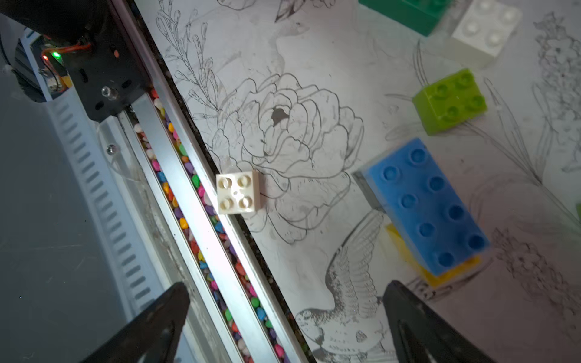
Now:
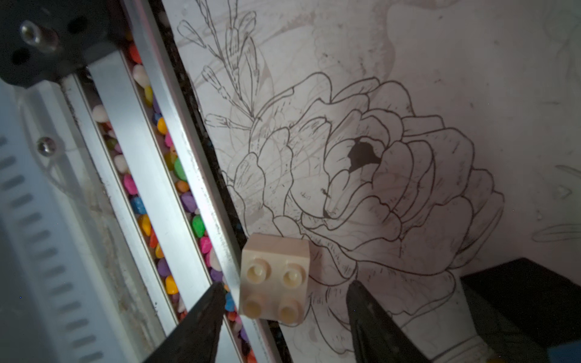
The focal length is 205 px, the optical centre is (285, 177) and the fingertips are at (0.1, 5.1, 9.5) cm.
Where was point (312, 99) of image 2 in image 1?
[246, 93]
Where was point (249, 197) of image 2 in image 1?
[221, 154]
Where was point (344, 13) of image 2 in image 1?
[255, 47]
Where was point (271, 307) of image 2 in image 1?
[234, 203]
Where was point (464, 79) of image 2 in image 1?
[322, 63]
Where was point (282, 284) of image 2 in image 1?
[238, 187]
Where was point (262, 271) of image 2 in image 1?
[227, 183]
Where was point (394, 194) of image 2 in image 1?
[301, 132]
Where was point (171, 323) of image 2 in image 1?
[185, 248]
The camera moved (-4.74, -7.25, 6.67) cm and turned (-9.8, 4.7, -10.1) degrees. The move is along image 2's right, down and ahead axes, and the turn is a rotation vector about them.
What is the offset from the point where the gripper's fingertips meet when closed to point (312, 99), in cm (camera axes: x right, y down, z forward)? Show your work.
Match in image 1: (246, 93)
Lens distortion: small
With the camera's turn undone = (246, 93) rotated by (9.8, -4.7, 10.1) degrees = (244, 39)
Parallax in x = 244 − 312 = -68 px
Pixels from centre = 244 − 285 = -41 px
Depth = (focal length × move right − pixels from centre × move ahead) ÷ parallax = (205 × (-4.74) − (-41) × 6.67) ÷ (-68) = (-971.7 − (-273.47)) ÷ (-68) = -698.23 ÷ (-68) = 10.3 cm
Right of the camera ≈ 1.4 cm
Down from the camera ≈ -3.6 cm
From the fingertips = (right, down, depth) − fingertips = (1.4, -3.6, 10.3) − (0.1, 5.1, 9.5) = (1.3, -8.7, 0.8) cm
If I closed now, would that point be between the fingertips? no
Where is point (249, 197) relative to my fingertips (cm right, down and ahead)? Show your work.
Match in image 1: (221, 154)
Lens distortion: small
With the camera's turn undone = (221, 154) rotated by (9.8, -4.7, 10.1) degrees = (208, 103)
Parallax in y = 103 − 197 = -94 px
Pixels from centre = 103 − 177 = -74 px
Depth = (focal length × move down − pixels from centre × move ahead) ÷ parallax = (205 × (-7.25) − (-74) × 6.67) ÷ (-94) = (-1486.25 − (-493.58)) ÷ (-94) = -992.67 ÷ (-94) = 10.6 cm
Right of the camera = (x − centre x) × depth ÷ focal length = (249 − 285) × 10.6 ÷ 205 = -1.9 cm
Down from the camera = (y − centre y) × depth ÷ focal length = (197 − 177) × 10.6 ÷ 205 = 1.0 cm
From the fingertips = (right, down, depth) − fingertips = (-1.9, 1.0, 10.6) − (0.1, 5.1, 9.5) = (-2.0, -4.1, 1.1) cm
If I closed now, would that point be between the fingertips? no
